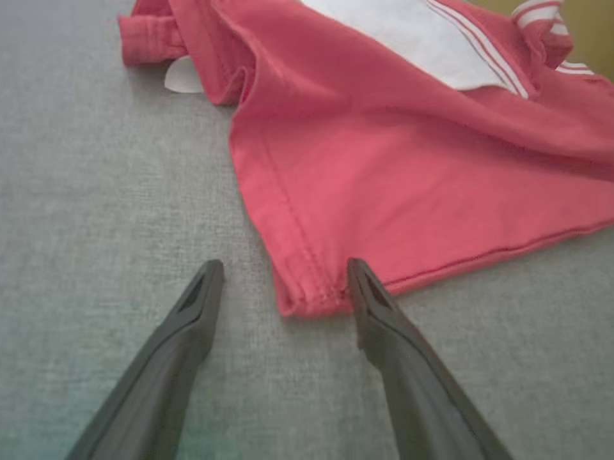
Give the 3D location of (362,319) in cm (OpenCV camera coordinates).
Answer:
(1.5, 2.5, 8.8)

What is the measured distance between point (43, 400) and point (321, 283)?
0.081 metres

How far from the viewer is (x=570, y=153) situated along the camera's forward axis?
17.1 cm

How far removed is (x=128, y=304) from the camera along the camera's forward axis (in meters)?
0.087

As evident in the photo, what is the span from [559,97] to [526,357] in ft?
0.629

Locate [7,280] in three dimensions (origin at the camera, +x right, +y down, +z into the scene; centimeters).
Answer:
(-8.8, 1.5, 8.2)

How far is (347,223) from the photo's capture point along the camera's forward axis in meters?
0.121

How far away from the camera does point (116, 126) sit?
12.9cm

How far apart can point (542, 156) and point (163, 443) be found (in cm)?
21.1

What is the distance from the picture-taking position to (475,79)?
0.191m

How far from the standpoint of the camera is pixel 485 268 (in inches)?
5.20

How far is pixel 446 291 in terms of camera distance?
0.397 ft

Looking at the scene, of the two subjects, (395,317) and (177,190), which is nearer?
(395,317)

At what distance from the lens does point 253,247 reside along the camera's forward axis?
0.357ft

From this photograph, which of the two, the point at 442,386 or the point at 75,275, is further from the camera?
the point at 75,275

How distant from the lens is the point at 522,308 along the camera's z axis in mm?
125

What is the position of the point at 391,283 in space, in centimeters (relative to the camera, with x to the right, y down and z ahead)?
(3.0, 1.9, 11.3)

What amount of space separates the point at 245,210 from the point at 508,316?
10.7cm

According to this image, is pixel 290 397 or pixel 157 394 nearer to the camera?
pixel 157 394

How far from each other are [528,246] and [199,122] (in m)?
0.153

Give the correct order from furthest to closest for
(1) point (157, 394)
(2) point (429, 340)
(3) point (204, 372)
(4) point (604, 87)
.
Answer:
(4) point (604, 87)
(2) point (429, 340)
(3) point (204, 372)
(1) point (157, 394)

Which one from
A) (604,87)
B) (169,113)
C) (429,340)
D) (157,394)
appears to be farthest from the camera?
(604,87)

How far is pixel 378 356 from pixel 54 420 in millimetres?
83
